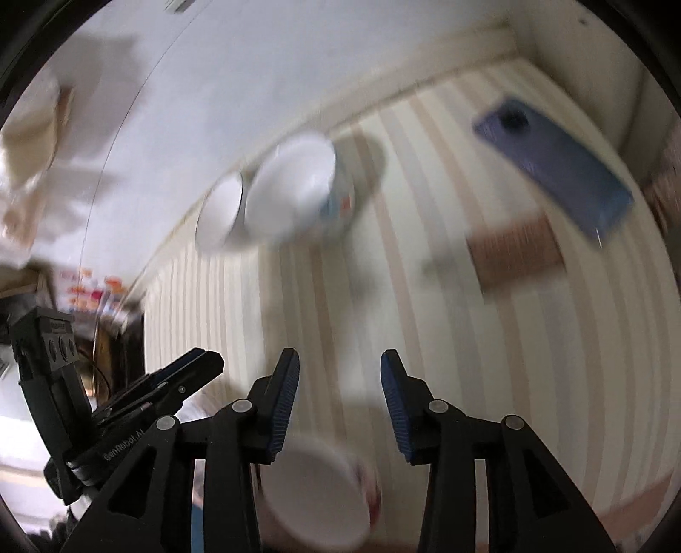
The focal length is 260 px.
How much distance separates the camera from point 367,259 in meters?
0.231

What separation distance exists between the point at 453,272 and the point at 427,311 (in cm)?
3.6

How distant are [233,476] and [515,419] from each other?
0.276ft

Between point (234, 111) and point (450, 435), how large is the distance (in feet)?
1.136

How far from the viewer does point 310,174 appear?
0.275 meters

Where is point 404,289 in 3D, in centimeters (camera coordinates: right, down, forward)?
(5.3, 0.1, 20.8)

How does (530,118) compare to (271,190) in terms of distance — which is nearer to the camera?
(530,118)

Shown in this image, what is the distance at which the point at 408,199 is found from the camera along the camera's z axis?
8.56 inches

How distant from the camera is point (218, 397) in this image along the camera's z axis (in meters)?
0.327

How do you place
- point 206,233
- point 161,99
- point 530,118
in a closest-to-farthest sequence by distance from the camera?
1. point 530,118
2. point 161,99
3. point 206,233

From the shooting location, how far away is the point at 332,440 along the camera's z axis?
0.218 m

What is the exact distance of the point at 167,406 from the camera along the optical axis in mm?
127

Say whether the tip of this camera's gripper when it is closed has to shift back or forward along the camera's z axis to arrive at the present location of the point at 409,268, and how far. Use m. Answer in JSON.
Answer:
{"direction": "forward", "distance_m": 0.079}

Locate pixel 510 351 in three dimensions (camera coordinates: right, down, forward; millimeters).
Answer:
(121, 44, 153)

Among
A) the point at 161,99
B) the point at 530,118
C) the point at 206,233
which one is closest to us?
the point at 530,118

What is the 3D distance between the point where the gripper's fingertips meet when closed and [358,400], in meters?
0.104

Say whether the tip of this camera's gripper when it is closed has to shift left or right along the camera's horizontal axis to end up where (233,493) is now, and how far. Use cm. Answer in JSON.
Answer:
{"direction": "left", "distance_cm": 2.5}

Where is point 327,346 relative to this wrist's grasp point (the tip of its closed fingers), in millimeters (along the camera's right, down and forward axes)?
(-12, 18, 111)

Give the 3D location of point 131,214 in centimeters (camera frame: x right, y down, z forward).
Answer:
(-36.9, -13.1, 34.5)

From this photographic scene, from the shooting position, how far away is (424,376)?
0.186m

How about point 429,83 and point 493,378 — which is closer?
point 493,378

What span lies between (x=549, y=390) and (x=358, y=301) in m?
0.175

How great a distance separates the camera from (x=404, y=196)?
0.722ft

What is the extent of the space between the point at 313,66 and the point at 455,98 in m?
0.154

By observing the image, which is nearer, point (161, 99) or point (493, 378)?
point (493, 378)

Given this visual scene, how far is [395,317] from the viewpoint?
0.208m

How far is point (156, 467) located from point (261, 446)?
3.3 cm
